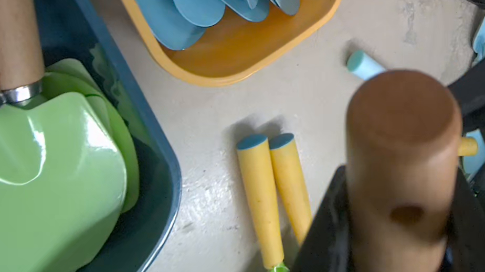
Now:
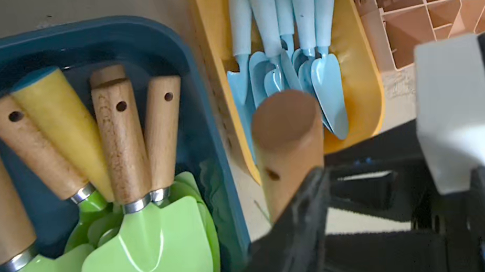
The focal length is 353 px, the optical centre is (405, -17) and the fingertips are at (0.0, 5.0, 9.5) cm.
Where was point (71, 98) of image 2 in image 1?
out of view
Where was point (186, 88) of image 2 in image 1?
out of view
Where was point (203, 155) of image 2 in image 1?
[90, 38]
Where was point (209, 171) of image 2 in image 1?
[103, 58]
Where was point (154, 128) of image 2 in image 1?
out of view
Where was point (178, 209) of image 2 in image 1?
[56, 110]
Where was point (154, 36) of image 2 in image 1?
out of view
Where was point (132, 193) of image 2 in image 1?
out of view
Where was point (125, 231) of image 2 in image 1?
out of view
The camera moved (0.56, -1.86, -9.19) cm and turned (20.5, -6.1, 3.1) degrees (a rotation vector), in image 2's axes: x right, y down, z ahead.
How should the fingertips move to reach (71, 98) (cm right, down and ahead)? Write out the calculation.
In image 1: out of view, so can't triangulate
Estimated depth ≈ 23.8 cm
Right of the camera ≈ -22.5 cm
Down from the camera ≈ 7.3 cm
Offset = (right, down, depth) - fingertips = (-22.5, 7.3, 23.8) - (0.0, 5.0, 9.5) = (-22.5, 2.3, 14.3) cm
Would the fingertips close on that exact spot? no
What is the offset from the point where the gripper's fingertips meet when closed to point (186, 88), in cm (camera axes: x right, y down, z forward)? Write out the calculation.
In image 1: out of view, so can't triangulate
Estimated depth ≈ 28.6 cm
Right of the camera ≈ -17.7 cm
Down from the camera ≈ 8.0 cm
Offset = (right, down, depth) - fingertips = (-17.7, 8.0, 28.6) - (0.0, 5.0, 9.5) = (-17.7, 3.0, 19.1) cm
Would the fingertips close on that exact spot? no
